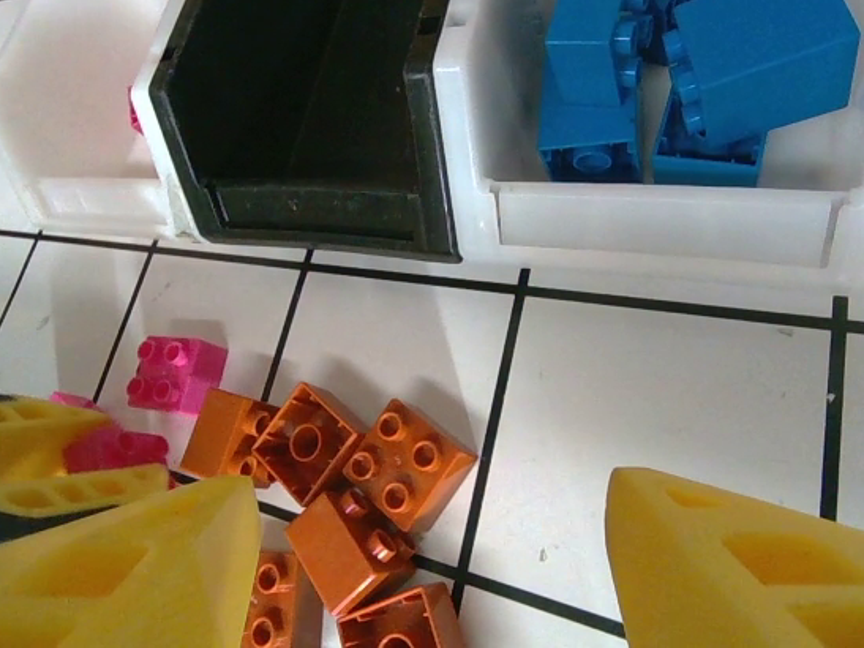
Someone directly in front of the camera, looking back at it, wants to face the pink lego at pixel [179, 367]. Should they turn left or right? right
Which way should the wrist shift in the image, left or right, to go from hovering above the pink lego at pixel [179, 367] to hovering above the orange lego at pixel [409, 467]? right
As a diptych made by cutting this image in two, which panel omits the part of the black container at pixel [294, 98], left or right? right
